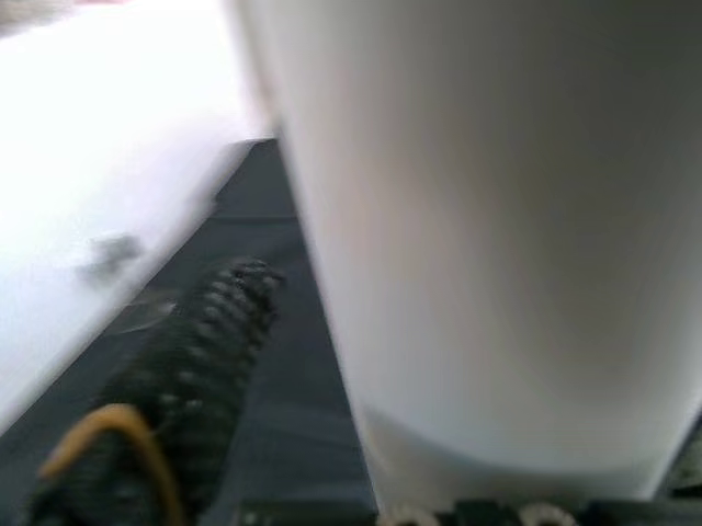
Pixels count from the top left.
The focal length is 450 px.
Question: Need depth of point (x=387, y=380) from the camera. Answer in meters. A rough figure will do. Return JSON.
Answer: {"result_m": 0.06}

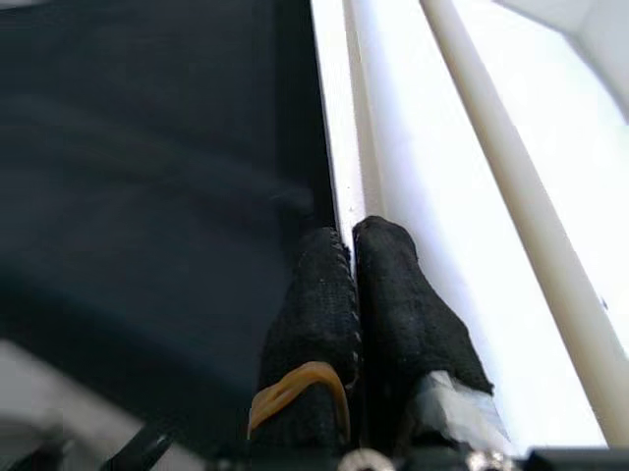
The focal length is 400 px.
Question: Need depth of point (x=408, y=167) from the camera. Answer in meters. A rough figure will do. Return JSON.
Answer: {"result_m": 0.11}

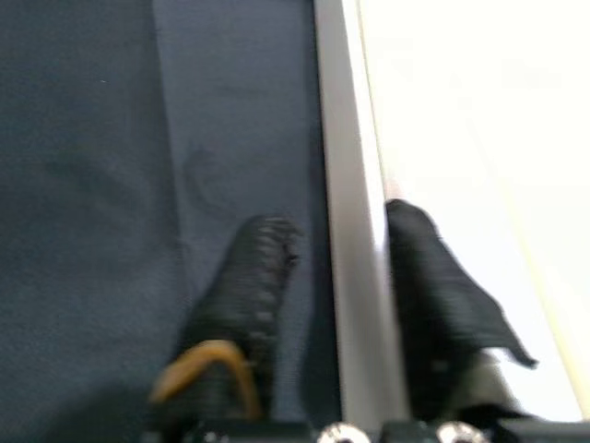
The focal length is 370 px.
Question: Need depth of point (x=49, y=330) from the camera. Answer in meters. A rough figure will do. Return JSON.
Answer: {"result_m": 0.11}

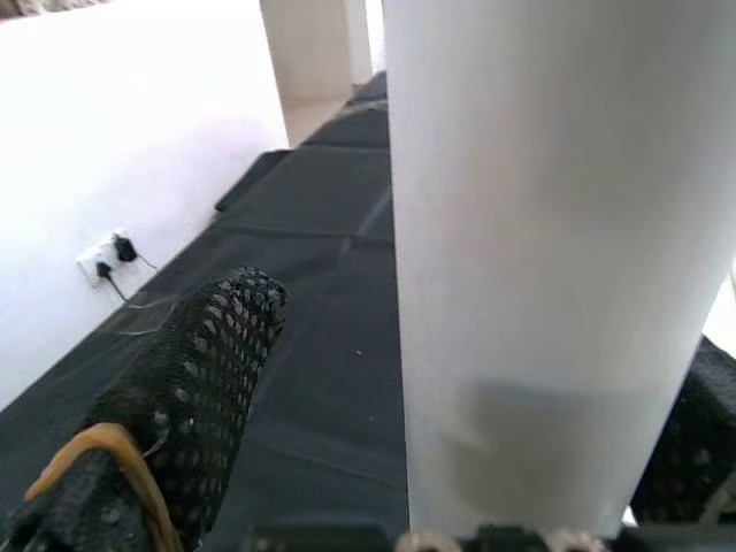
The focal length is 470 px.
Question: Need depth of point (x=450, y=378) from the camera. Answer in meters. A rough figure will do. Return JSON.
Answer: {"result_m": 0.06}

